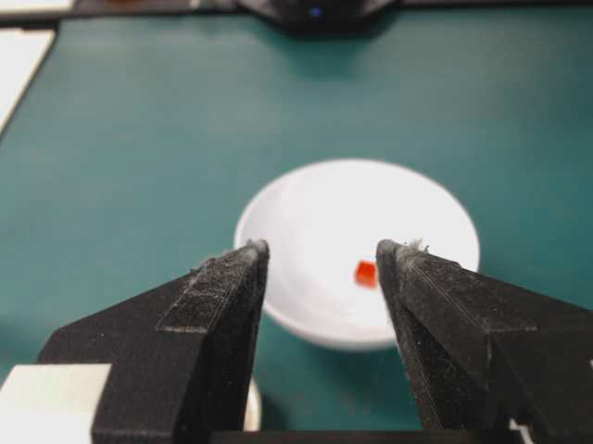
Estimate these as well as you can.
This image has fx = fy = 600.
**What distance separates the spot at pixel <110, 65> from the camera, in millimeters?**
659 mm

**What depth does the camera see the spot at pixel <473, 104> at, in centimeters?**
60 cm

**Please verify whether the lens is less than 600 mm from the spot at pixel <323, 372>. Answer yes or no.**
yes

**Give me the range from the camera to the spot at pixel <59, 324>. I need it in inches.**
17 in

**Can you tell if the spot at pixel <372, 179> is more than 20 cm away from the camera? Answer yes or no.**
yes

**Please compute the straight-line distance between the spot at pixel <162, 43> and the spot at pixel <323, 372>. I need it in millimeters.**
461 mm

